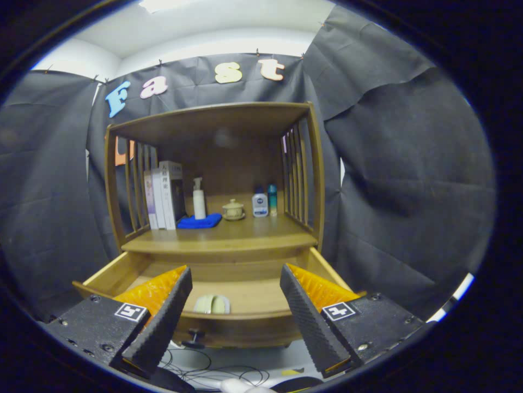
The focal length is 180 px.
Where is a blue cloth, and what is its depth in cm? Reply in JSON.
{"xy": [188, 222], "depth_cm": 60.0}
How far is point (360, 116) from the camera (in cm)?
58.3
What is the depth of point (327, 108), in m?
0.83
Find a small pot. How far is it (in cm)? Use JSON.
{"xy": [235, 213], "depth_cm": 66.0}
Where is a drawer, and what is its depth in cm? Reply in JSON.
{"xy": [239, 276], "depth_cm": 43.0}
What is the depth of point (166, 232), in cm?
54.7
